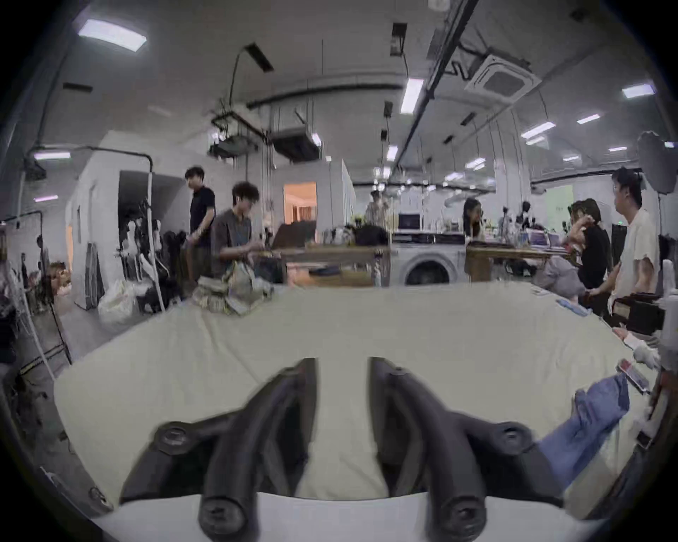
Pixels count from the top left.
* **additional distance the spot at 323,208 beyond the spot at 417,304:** 5.37 m
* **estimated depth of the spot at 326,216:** 6.21 m
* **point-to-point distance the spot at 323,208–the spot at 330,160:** 1.58 m
